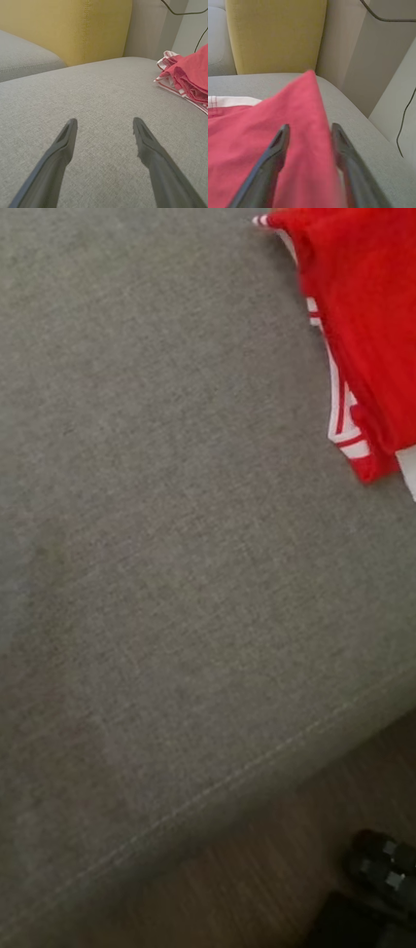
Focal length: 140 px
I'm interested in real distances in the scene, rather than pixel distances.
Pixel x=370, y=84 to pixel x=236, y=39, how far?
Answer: 484 mm.
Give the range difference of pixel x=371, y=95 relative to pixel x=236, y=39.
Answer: 134 mm.
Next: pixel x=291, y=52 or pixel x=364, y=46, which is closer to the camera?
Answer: Pixel x=364, y=46.
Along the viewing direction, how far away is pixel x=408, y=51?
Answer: 506 mm.
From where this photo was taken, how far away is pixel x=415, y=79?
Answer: 492 mm.
